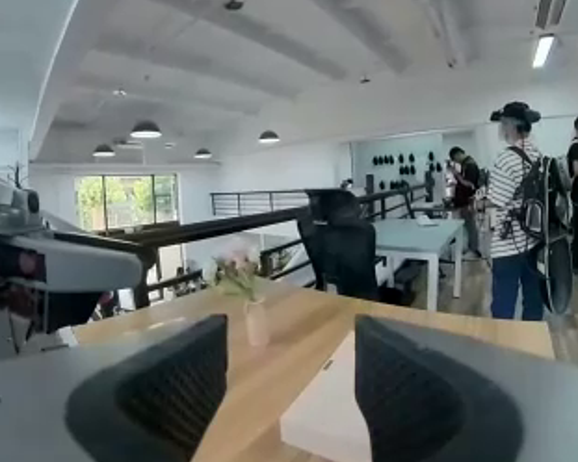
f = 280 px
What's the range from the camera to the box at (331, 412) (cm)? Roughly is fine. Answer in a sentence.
In camera coordinates, the box at (331, 412) has a depth of 43 cm.
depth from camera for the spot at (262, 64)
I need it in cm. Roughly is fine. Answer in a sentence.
The camera is separated from the spot at (262, 64) by 490 cm.
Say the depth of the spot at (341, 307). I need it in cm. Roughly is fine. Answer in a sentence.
The spot at (341, 307) lies at roughly 96 cm from the camera.
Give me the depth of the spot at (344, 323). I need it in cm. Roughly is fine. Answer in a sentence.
From the lens, the spot at (344, 323) is about 84 cm away.
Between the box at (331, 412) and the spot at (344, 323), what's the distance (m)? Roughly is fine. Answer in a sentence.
Between the box at (331, 412) and the spot at (344, 323), the distance is 0.42 m.
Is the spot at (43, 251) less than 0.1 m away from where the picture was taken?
Nope.
